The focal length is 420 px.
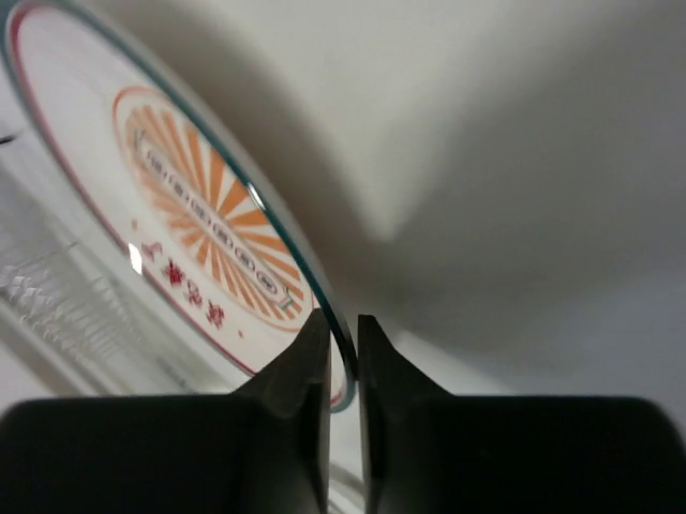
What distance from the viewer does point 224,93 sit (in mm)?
127

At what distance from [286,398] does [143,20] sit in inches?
4.93

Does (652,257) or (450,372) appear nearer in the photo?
(652,257)

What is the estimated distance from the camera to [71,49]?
150 mm

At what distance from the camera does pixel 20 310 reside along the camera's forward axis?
333 mm

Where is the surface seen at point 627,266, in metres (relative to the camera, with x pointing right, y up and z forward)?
(0.053, -0.001, 0.080)

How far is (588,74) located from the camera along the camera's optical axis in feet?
0.209

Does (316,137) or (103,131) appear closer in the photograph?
(316,137)

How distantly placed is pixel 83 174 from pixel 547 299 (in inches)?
9.11

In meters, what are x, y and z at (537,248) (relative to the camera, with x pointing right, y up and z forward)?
(0.041, 0.003, 0.091)

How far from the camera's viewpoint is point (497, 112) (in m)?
0.077

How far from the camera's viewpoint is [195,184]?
0.526 ft

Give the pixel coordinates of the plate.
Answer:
[204, 203]

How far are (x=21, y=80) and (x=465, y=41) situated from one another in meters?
0.203

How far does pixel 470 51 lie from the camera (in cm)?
7.3

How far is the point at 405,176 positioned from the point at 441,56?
0.101 ft

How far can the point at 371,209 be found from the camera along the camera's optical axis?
0.119m

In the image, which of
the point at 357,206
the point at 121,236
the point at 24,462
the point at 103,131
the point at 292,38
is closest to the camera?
the point at 24,462
